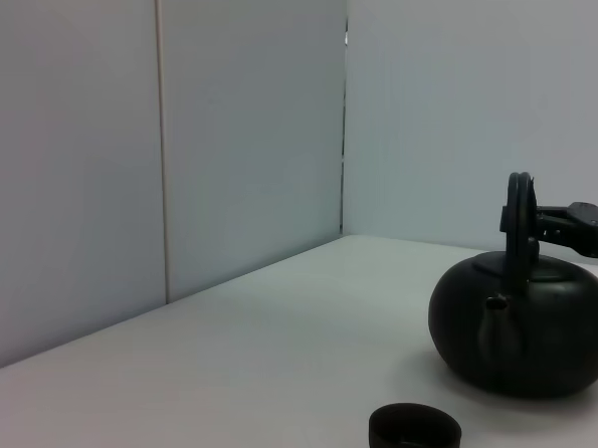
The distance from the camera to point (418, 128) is 905 mm.
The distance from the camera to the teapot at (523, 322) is 407 mm.
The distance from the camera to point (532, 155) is 833 mm.
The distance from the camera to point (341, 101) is 940 mm.
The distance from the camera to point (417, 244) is 919 mm.
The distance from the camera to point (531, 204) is 426 mm.
